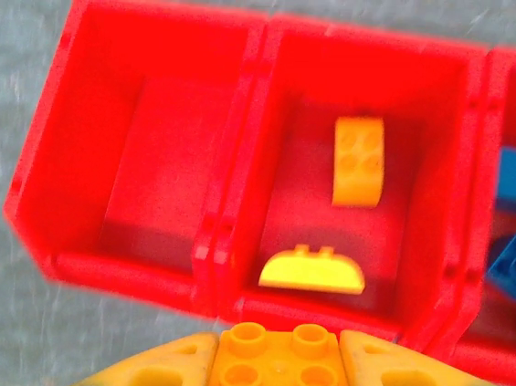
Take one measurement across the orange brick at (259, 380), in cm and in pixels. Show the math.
Actual size ≈ 2.8 cm
Endpoints: (208, 380), (346, 380)
Size in pixels = 346 − 208 = 138 px
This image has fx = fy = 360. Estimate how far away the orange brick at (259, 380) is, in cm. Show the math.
Depth = focal length × actual size ÷ size in pixels = 360 × 2.8 ÷ 138 = 7.3 cm
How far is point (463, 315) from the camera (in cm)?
16.7
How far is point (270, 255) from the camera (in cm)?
25.4
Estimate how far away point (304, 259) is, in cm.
22.3
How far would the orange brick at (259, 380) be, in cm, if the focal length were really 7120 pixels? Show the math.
Depth = focal length × actual size ÷ size in pixels = 7120 × 2.8 ÷ 138 = 144.5 cm
